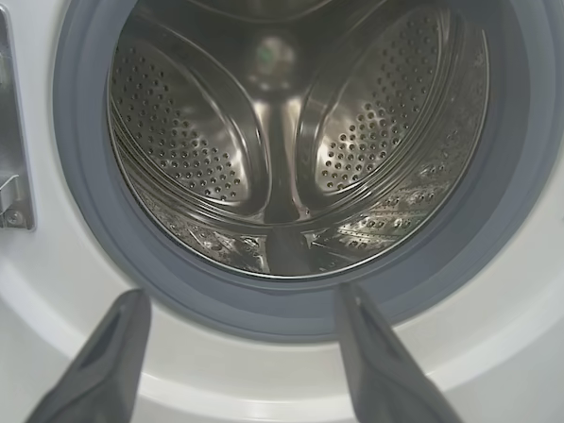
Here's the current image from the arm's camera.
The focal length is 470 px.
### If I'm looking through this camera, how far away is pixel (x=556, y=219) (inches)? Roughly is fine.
14 in.

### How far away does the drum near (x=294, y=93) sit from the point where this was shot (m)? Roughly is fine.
0.62 m.

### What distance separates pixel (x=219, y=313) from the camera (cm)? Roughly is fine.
36 cm.

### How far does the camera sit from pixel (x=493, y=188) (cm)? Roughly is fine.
35 cm.

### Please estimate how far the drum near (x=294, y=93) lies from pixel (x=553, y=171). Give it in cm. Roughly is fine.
36 cm.

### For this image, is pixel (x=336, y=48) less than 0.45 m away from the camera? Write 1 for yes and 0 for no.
0

